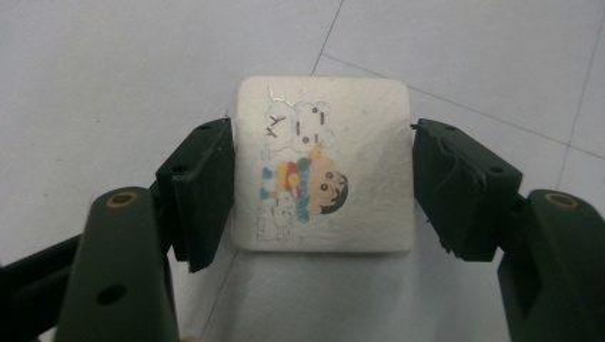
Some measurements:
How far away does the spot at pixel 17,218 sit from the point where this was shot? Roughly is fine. 4 in
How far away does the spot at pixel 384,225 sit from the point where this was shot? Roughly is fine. 3 in
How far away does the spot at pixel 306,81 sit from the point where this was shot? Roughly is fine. 4 in
